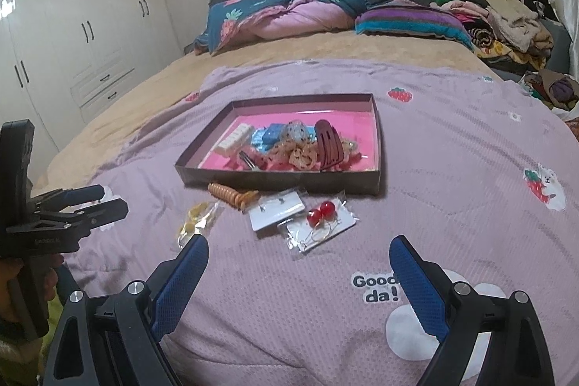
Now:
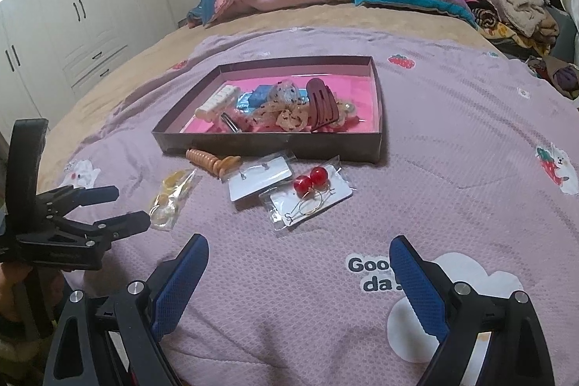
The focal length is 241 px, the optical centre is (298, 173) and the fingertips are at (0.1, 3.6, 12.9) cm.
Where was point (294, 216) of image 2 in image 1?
[308, 243]
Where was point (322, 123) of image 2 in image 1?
[330, 163]
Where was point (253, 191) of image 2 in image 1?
[271, 222]
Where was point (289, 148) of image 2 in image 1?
[301, 184]
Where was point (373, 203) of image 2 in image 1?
[374, 230]
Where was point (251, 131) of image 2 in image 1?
[266, 168]
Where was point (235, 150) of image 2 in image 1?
[253, 185]
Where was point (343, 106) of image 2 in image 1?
[347, 145]
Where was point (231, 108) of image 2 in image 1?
[248, 146]
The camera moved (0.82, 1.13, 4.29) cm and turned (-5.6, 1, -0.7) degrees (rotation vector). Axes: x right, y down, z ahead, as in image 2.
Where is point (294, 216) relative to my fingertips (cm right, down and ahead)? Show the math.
Same point in image 1: (308, 243)
Lens distortion: small
Without the rotation = (308, 243) rotated by (5.6, -1, 0.7) degrees = (303, 218)
Shift in x = 303 - 294 = 9 px, too small to triangulate
Depth by eye ~ 21.6 cm
Right of the camera ~ -0.4 cm
Down from the camera ~ 4.0 cm
Offset = (right, down, depth) - fingertips = (-0.4, 4.0, 21.6) - (0.1, 3.6, 12.9) = (-0.5, 0.4, 8.7) cm
Is that point where the fingertips would close? no
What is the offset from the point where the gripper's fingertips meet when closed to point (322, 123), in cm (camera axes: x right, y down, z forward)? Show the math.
Same point in image 1: (330, 163)
Lens distortion: small
Without the rotation = (330, 163) rotated by (5.6, -1, 0.7) degrees = (326, 140)
Shift in y = 140 - 123 = 17 px
Pixels from centre = 140 - 173 = -33 px
Depth = (focal length * move down - pixels from centre * move ahead) / shift = (241 * 1.13 - (-33) * 4.29) / 17 = (272.33 - (-141.57)) / 17 = 413.9 / 17 = 24.3 cm
Right of the camera = (x - centre x) * depth / focal length = (322 - 298) * 24.3 / 241 = 2.4 cm
Down from the camera = (y - centre y) * depth / focal length = (123 - 173) * 24.3 / 241 = -5.0 cm
Offset = (right, down, depth) - fingertips = (2.4, -5.0, 24.3) - (0.1, 3.6, 12.9) = (2.3, -8.6, 11.4) cm
Is that point where the fingertips would close? no
